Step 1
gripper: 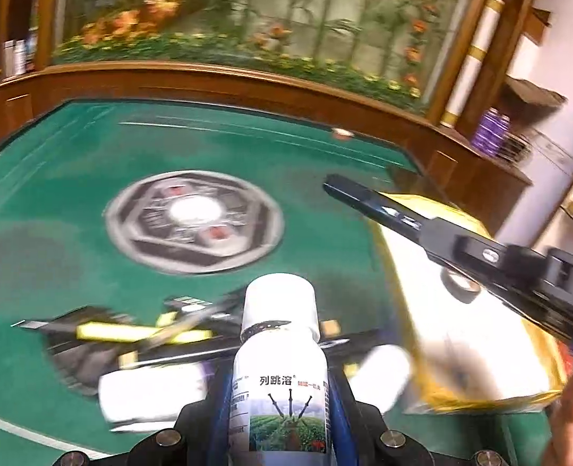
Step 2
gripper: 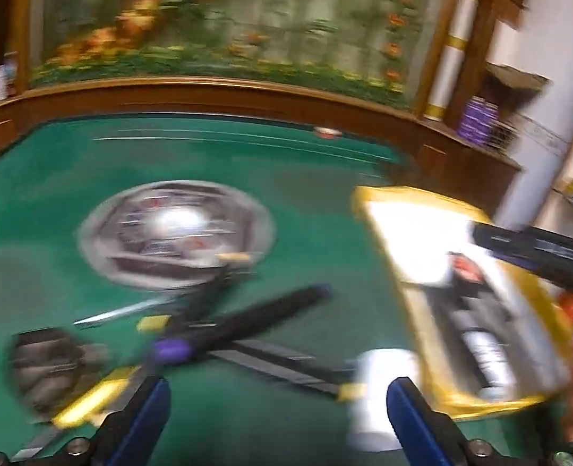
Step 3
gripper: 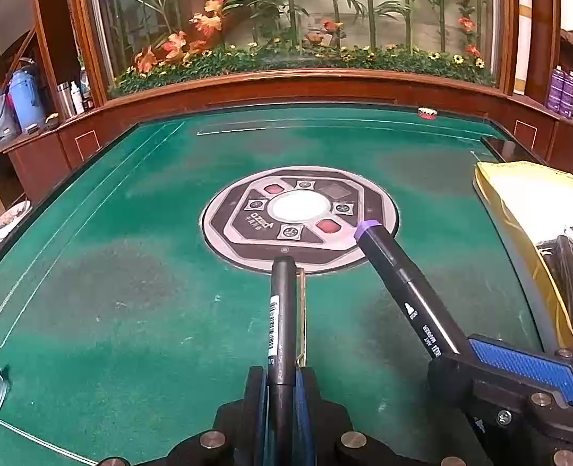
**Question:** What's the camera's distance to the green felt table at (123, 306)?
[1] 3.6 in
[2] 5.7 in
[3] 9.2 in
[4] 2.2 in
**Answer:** 3

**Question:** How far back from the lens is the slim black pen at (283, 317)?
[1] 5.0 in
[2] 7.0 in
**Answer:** 1

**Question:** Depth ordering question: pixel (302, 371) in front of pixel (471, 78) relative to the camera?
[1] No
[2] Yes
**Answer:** 2

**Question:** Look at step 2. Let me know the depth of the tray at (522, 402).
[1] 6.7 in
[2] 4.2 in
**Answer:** 1

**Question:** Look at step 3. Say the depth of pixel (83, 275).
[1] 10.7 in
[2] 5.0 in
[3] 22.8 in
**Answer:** 1

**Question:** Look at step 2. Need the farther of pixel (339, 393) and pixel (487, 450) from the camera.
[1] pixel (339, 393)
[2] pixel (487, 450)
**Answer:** 1

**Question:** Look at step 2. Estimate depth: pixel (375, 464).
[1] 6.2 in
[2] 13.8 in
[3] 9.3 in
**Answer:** 1

